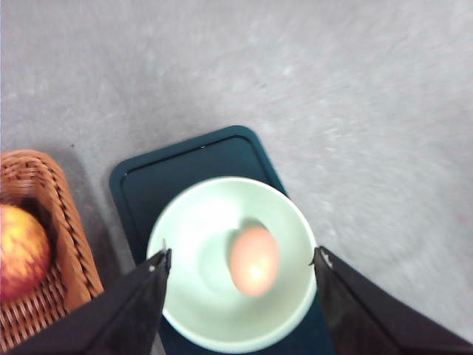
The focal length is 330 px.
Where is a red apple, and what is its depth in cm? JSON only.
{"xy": [25, 255], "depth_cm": 24.3}
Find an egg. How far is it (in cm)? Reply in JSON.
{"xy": [253, 262], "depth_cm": 32.1}
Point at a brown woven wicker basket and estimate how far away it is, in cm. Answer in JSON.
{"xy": [35, 186], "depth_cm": 28.6}
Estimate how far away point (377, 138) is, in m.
0.412
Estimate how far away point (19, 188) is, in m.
0.288
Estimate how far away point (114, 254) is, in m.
0.315
